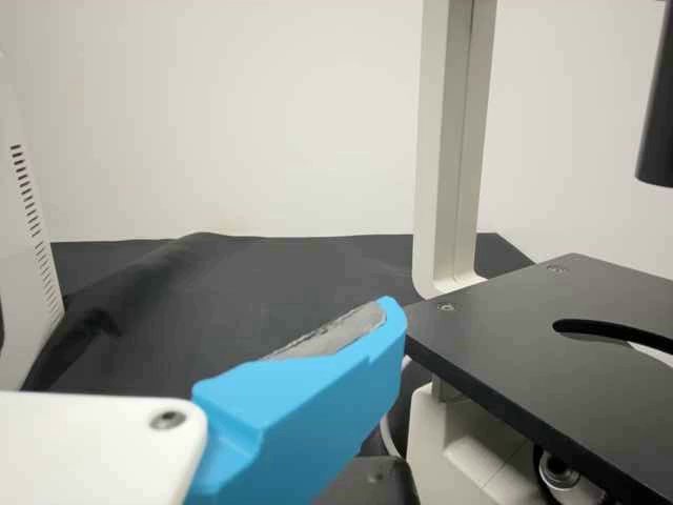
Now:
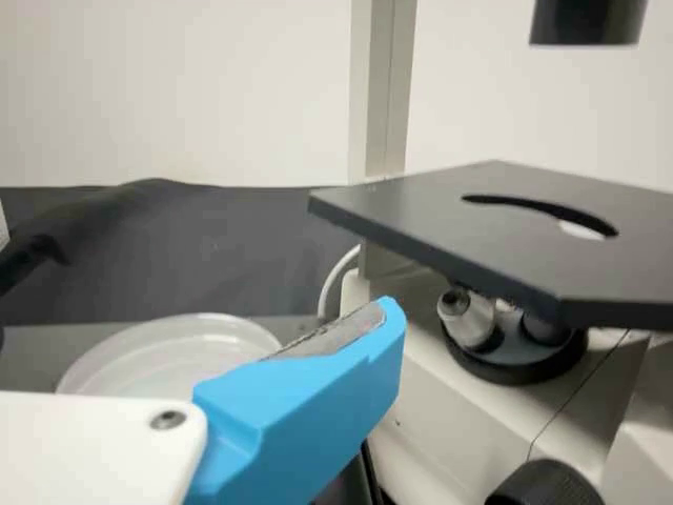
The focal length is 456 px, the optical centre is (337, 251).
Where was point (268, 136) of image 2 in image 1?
[310, 188]
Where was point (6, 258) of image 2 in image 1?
[63, 336]
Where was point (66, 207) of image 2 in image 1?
[118, 273]
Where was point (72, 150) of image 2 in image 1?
[122, 208]
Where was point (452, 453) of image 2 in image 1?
out of view
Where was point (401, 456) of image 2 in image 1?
out of view
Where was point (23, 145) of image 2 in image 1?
[77, 205]
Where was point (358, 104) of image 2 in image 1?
[424, 208]
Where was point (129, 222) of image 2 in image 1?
[178, 284]
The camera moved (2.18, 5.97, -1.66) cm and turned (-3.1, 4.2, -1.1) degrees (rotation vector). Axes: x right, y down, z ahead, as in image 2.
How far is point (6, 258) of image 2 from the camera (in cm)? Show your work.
Match in image 1: (63, 336)
Lens distortion: small
Corrected for the turn = (63, 336) rotated by (3.1, -4.2, 1.1) degrees = (17, 308)
Parallax in y = 308 − 258 = 50 px
Pixels from centre = 308 − 251 = 57 px
Depth = (focal length × move down − pixels from centre × move ahead) / parallax = (456 × 5.97 − 57 × (-1.66)) / 50 = (2722.32 − (-94.62)) / 50 = 2816.94 / 50 = 56.3 cm
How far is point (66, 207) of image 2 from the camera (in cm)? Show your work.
Match in image 1: (118, 273)
Lens distortion: small
Corrected for the turn = (118, 273) rotated by (3.1, -4.2, 1.1) degrees = (75, 244)
Parallax in y = 244 − 207 = 37 px
Pixels from centre = 244 − 251 = -7 px
Depth = (focal length × move down − pixels from centre × move ahead) / parallax = (456 × 5.97 − (-7) × (-1.66)) / 37 = (2722.32 − 11.62) / 37 = 2710.7 / 37 = 73.3 cm
